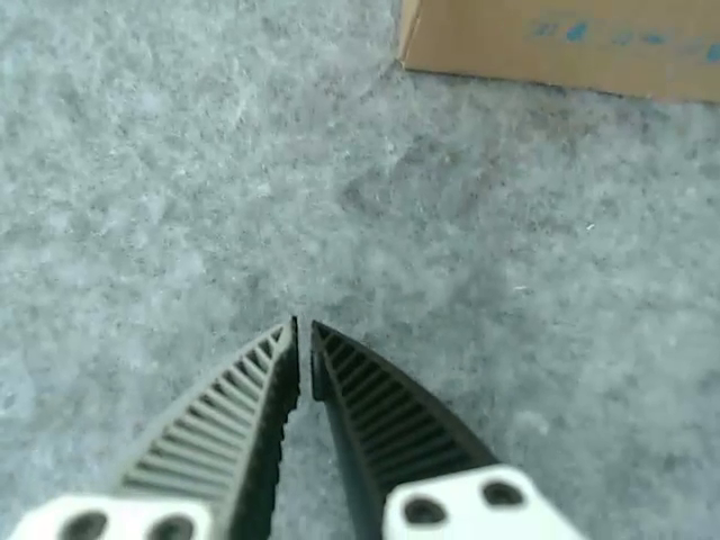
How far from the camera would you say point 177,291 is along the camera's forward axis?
0.574 ft

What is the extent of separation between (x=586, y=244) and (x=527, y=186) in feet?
0.098

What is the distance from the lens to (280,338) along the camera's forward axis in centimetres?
12.9

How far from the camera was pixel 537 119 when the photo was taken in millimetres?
192

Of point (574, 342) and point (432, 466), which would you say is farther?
point (574, 342)

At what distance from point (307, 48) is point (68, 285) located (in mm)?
121

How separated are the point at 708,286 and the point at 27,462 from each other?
0.783ft

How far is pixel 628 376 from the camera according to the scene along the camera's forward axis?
0.175 meters

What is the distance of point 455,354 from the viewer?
0.174 m

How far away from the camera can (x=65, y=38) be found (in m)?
0.191

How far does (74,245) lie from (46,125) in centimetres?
4.7

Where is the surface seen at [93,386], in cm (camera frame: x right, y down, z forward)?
(-8.7, 3.6, 16.8)

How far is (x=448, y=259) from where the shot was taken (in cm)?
18.0

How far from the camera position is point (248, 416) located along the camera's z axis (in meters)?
0.099

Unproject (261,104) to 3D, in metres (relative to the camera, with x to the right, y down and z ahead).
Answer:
(-0.036, -0.064, 0.189)

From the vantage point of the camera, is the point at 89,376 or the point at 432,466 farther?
the point at 89,376

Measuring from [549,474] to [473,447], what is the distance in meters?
0.094

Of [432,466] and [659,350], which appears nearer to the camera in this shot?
[432,466]

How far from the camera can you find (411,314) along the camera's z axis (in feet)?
0.578

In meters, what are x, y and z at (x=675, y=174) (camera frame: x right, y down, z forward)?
(0.118, -0.037, 0.189)

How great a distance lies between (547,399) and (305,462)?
84 millimetres
